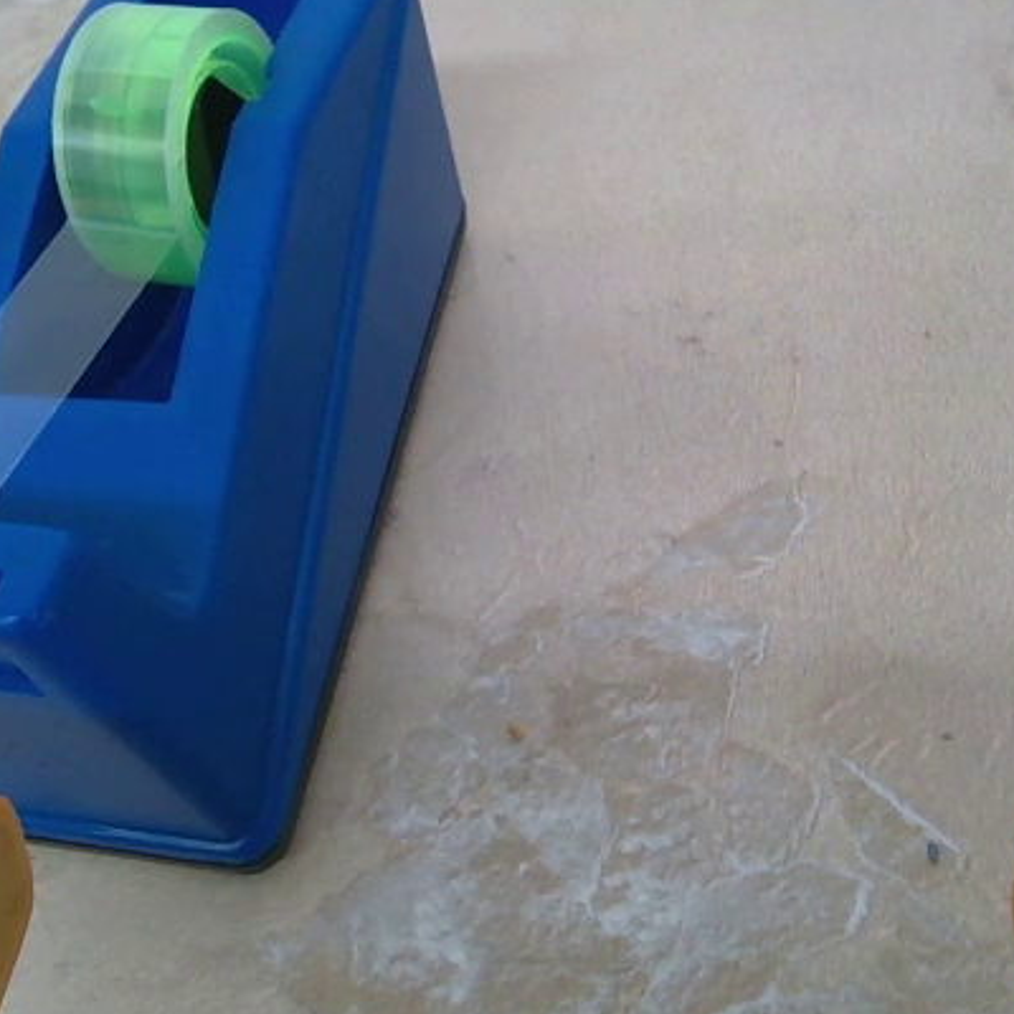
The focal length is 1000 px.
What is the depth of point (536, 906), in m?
0.14
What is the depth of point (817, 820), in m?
0.15
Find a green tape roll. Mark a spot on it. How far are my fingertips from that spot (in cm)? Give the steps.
Where the fingertips would meet: pixel (521, 848), depth: about 9.4 cm
Green tape roll: pixel (150, 77), depth: about 14.2 cm
Forward = object depth - fingertip depth = 14.2 - 9.4 = 4.8 cm
Right of the fingertips: about -5.3 cm
Down from the fingertips: about -9.3 cm
Straight-line distance = sqrt(forward^2 + right^2 + down^2) = sqrt(4.8^2 + (-5.3)^2 + (-9.3)^2) = 11.7 cm
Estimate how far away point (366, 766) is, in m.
0.16
